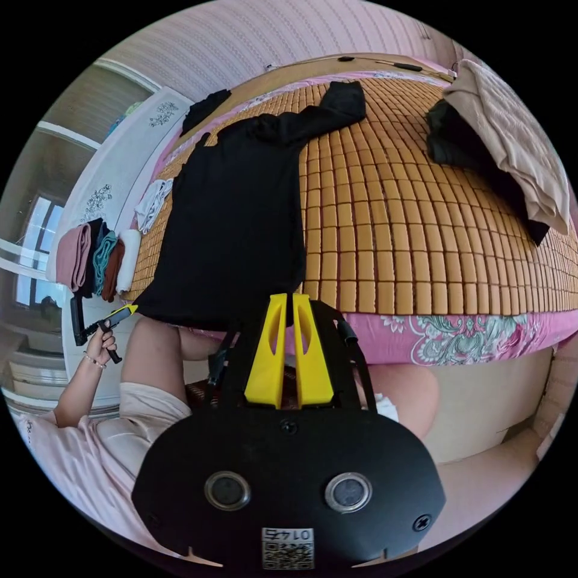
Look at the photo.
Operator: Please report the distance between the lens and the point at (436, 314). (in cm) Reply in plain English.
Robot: The point at (436, 314) has a depth from the camera of 14.4 cm.
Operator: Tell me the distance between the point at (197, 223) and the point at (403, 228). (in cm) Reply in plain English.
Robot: The straight-line distance between the point at (197, 223) and the point at (403, 228) is 37.8 cm.
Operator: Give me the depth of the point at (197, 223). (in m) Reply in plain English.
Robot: The z-distance from the camera to the point at (197, 223) is 0.319 m.
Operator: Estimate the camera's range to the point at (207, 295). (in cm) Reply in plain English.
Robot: From the lens, the point at (207, 295) is about 27.8 cm away.
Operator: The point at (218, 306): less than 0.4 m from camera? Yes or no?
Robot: Yes.
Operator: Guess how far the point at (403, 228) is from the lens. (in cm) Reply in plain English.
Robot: Seen from the camera, the point at (403, 228) lies at a depth of 16.7 cm.
